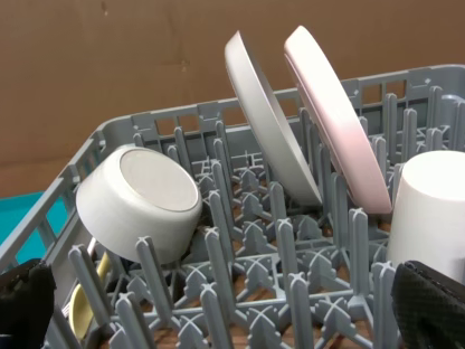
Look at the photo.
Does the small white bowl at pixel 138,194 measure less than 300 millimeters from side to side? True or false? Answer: true
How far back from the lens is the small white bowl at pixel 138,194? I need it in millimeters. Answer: 297
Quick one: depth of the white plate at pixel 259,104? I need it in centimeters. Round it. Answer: 28
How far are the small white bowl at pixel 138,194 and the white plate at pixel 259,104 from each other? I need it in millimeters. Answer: 122
